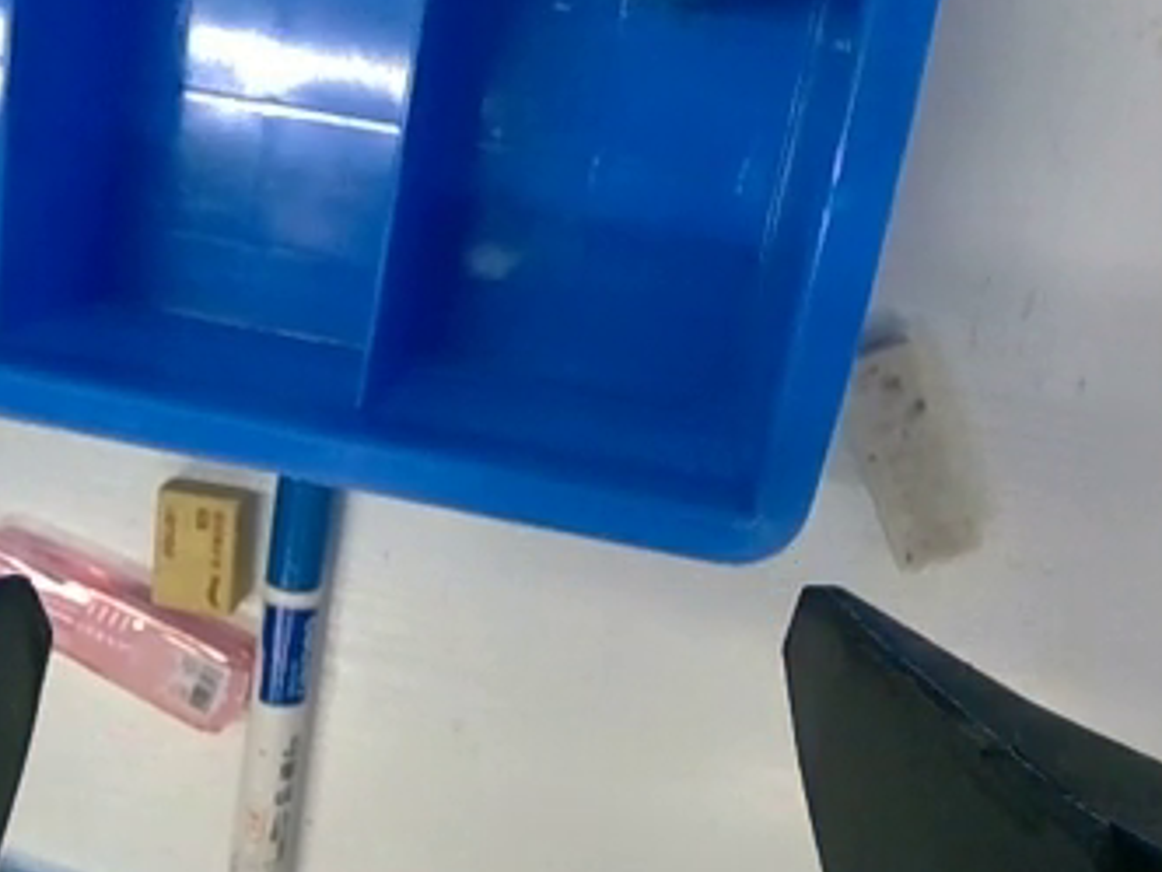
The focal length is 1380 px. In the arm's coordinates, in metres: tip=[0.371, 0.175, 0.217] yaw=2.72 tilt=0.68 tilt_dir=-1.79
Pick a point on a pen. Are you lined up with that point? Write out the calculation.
Pen: at (278, 726)
Where the gripper would land if it went straight down: (568, 361)
Gap right in the image ≈ -0.073 m
Gap up in the image ≈ -0.098 m
Image right, in the arm's axes = (cos(yaw), sin(yaw)) = (cos(2.72), sin(2.72)) = (-0.912, 0.409)
Image up, in the arm's axes = (-sin(yaw), cos(yaw)) = (-0.409, -0.912)
Move = gap right × image right + gap up × image up = -0.073 × (-0.912, 0.409) + (-0.098) × (-0.409, -0.912) = (0.107, 0.060) m
Goal = tip + move = (0.371, 0.175) + (0.107, 0.060) = (0.478, 0.235) m
Distance to move = √(0.107² + 0.060²) = 0.123 m
Lined up (within 0.02 m)? 0.123 ≥ 0.02, so no
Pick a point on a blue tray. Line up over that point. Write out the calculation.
Blue tray: at (29, 12)
Where the gripper would land if it went straight down: (568, 361)
Gap right in the image ≈ -0.106 m
Gap up in the image ≈ 0.078 m
Image right, in the arm's axes = (cos(yaw), sin(yaw)) = (cos(2.72), sin(2.72)) = (-0.912, 0.409)
Image up, in the arm's axes = (-sin(yaw), cos(yaw)) = (-0.409, -0.912)
Move = gap right × image right + gap up × image up = -0.106 × (-0.912, 0.409) + 0.078 × (-0.409, -0.912) = (0.065, -0.114) m
Goal = tip + move = (0.371, 0.175) + (0.065, -0.114) = (0.436, 0.061) m
Distance to move = √(0.065² + (-0.114)²) = 0.131 m
Lined up before the move (within 0.02 m)? 0.131 ≥ 0.02, so no
